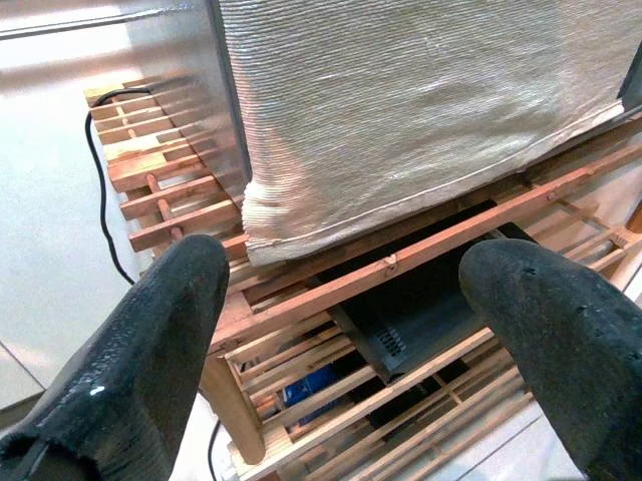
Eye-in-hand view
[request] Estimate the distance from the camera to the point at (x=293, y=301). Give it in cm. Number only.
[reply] 24.1
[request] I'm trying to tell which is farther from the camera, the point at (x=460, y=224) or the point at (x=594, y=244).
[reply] point at (x=594, y=244)
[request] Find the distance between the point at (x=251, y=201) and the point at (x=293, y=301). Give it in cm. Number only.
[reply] 6.4
